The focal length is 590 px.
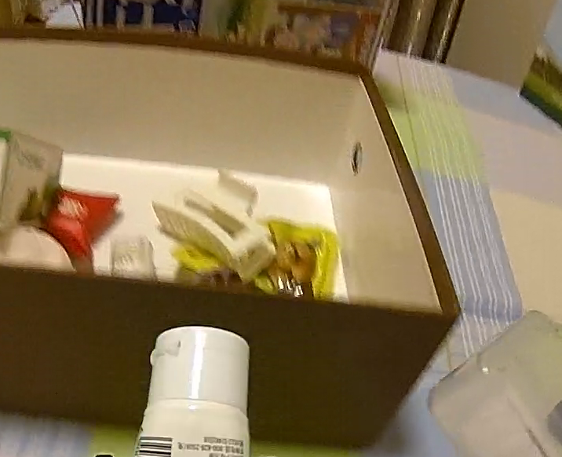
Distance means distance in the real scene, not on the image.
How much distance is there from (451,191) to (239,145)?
210 mm

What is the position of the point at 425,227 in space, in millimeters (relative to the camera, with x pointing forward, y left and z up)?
(291, -73, 2)

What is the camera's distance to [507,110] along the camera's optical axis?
72.4cm

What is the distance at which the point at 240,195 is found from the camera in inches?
15.92

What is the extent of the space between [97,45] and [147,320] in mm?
250

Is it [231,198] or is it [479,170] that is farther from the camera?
[479,170]

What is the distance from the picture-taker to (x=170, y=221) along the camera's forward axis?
1.262ft

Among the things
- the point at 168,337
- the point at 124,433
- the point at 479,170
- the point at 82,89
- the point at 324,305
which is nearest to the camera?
the point at 168,337

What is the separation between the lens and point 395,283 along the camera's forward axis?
1.042ft

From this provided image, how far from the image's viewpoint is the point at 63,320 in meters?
0.229

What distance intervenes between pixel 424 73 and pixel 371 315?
1.936ft

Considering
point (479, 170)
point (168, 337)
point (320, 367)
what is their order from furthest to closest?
point (479, 170) → point (320, 367) → point (168, 337)

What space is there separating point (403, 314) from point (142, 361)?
0.378ft

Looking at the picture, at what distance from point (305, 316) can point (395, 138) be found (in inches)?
6.30

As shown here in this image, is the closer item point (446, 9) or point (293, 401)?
point (293, 401)

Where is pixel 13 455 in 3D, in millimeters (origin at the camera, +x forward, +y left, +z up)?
(260, 136, -114)

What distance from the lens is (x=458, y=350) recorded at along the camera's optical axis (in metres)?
0.388

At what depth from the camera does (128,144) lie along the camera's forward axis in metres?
0.454

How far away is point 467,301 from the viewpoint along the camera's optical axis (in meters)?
0.429

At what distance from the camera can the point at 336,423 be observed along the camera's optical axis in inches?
11.44

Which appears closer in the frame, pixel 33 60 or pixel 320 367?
pixel 320 367

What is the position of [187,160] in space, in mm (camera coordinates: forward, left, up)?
(467, 74, 56)

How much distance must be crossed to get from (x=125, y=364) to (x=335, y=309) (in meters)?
0.098
